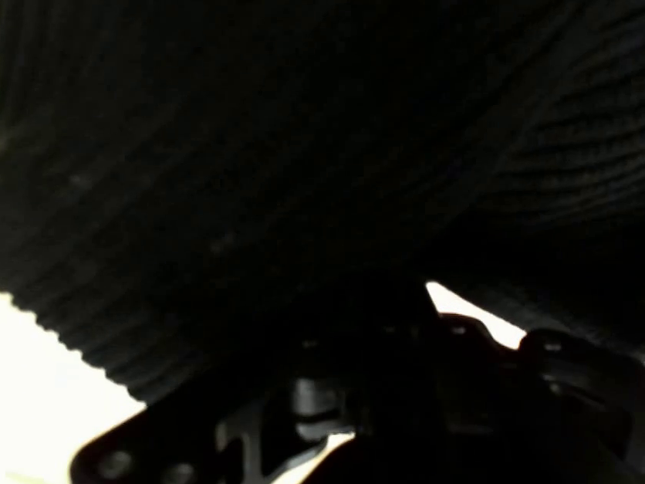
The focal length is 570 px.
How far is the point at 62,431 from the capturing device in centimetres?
22.1

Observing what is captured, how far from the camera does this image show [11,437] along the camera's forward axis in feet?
0.72

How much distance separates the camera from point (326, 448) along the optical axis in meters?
0.12

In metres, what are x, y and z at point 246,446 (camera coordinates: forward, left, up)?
(0.101, 0.014, -0.037)

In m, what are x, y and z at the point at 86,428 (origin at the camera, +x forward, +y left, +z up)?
(0.221, 0.095, -0.075)

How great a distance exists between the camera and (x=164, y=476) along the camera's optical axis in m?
0.08

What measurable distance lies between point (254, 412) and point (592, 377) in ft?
0.22

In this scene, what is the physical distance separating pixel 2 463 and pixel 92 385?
6.4 cm

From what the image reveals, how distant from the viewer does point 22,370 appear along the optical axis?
20.0 cm

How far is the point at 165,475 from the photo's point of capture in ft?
0.27

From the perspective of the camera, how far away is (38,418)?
0.21m

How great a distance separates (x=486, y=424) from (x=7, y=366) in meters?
0.17

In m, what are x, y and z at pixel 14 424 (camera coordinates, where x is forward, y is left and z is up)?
(0.216, 0.122, -0.072)

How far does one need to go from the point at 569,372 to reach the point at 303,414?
0.06 metres

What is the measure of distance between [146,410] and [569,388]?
8.2cm

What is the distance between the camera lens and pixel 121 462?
8.3 centimetres

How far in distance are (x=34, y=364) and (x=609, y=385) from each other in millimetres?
183

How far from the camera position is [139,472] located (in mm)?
82
